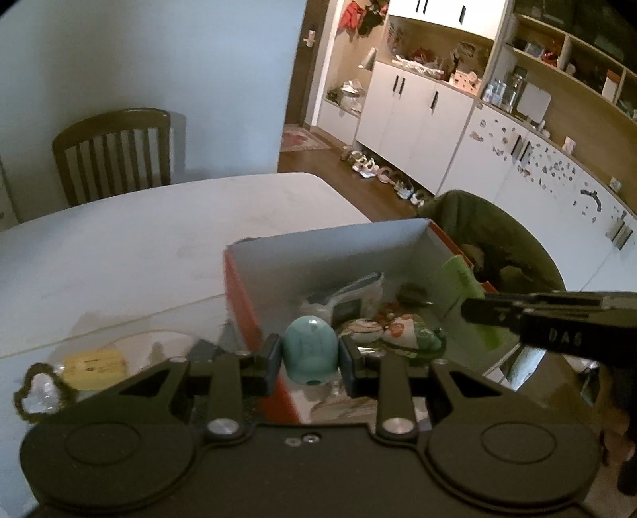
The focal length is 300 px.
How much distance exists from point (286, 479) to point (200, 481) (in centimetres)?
1.6

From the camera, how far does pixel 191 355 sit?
0.298m

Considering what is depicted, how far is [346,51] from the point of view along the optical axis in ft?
7.678

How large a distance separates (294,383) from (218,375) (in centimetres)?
22.9

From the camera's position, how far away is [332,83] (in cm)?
256.9

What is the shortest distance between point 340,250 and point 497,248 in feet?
1.779

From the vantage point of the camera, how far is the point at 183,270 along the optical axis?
379 mm

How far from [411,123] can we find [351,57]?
3.670ft

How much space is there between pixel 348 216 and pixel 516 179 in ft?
4.936

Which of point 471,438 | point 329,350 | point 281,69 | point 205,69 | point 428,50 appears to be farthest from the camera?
point 428,50

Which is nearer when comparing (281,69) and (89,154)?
(89,154)

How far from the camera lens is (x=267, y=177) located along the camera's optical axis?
1.932 feet

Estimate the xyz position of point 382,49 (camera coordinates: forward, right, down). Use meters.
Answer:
(1.920, 0.571, -1.863)

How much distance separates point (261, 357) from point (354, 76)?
298.4 centimetres

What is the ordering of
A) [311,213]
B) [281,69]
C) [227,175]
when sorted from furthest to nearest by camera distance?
[227,175] → [281,69] → [311,213]

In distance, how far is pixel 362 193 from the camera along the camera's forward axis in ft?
7.165

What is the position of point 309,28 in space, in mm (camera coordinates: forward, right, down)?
(2163, -47, -2356)

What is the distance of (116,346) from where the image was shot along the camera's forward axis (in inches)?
11.00

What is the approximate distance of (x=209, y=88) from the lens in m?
0.948

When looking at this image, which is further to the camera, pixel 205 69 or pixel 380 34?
pixel 380 34

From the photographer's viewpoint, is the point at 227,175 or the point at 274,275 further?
the point at 227,175

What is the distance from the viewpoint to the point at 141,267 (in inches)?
14.42

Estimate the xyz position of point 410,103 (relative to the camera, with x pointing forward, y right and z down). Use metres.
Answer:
(1.876, 0.717, -1.254)
